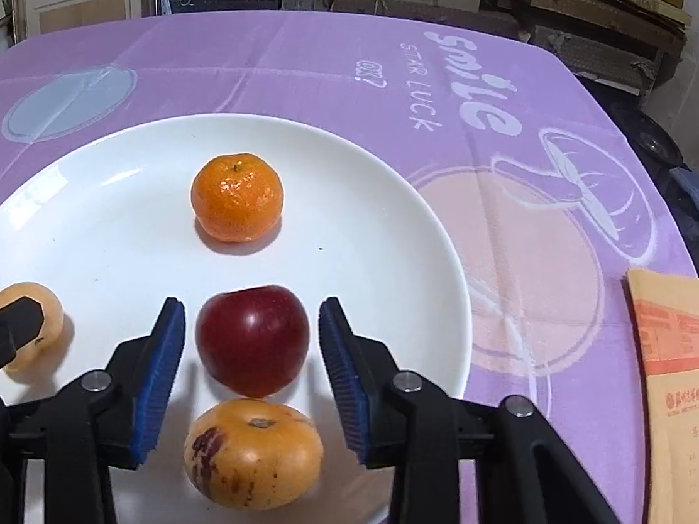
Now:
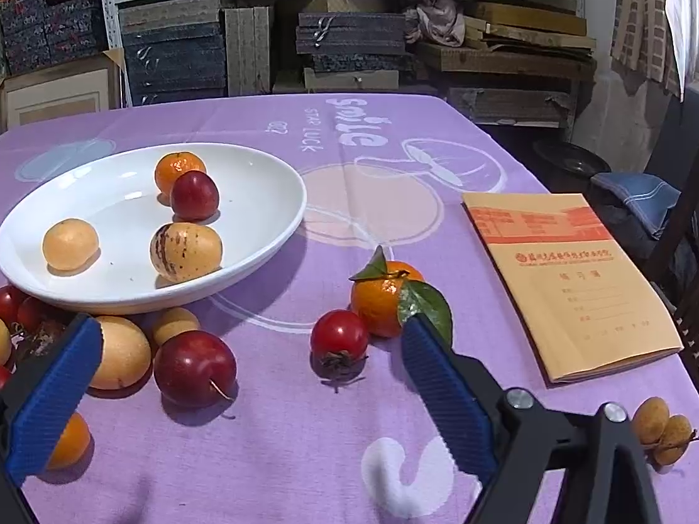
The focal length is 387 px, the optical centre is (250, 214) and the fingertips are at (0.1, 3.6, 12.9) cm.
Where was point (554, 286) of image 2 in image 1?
[684, 449]
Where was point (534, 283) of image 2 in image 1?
[671, 444]
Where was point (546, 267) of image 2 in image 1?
[685, 415]
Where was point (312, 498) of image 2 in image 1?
out of view
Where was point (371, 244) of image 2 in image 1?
[526, 364]
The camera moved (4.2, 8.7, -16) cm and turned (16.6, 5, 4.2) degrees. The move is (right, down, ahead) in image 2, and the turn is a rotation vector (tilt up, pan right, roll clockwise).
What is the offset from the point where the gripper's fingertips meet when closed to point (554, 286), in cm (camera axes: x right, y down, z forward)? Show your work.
Match in image 1: (684, 449)
Lens distortion: too large to triangulate
Depth ≈ 21.5 cm
Right of the camera ≈ 22.3 cm
Down from the camera ≈ 5.3 cm
From the fingertips = (right, down, depth) − fingertips = (22.3, 5.3, 21.5) − (0.1, 3.6, 12.9) = (22.2, 1.7, 8.6) cm
Is that point where the fingertips would close? no
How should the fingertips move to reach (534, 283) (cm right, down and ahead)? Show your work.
Match in image 1: (671, 444)
Lens distortion: too large to triangulate
Depth ≈ 22.2 cm
Right of the camera ≈ 20.7 cm
Down from the camera ≈ 5.0 cm
From the fingertips = (right, down, depth) − fingertips = (20.7, 5.0, 22.2) − (0.1, 3.6, 12.9) = (20.6, 1.4, 9.3) cm
Is that point where the fingertips would close? no
